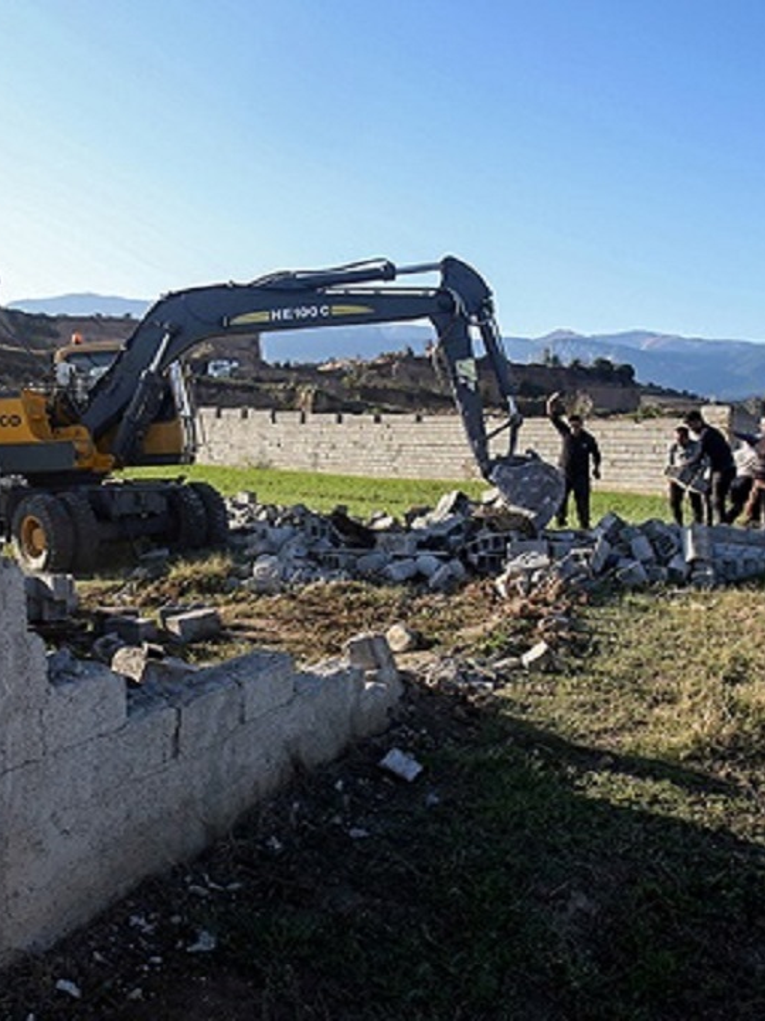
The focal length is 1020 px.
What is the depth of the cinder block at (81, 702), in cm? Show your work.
Edges: (81, 663), (81, 744)
Actual span ~ 26.7 cm
Span in pixels = 744 - 663 = 81 px
Depth = focal length * actual span / span in pixels = 1020 * 26.7 / 81 = 336.2 cm
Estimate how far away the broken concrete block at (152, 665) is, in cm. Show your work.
Edges: (113, 654), (181, 681)
Actual span ~ 34.7 cm
Span in pixels = sqrt((181 - 113)**2 + (681 - 654)**2) = 73 px
Depth = focal length * actual span / span in pixels = 1020 * 34.7 / 73 = 484.8 cm
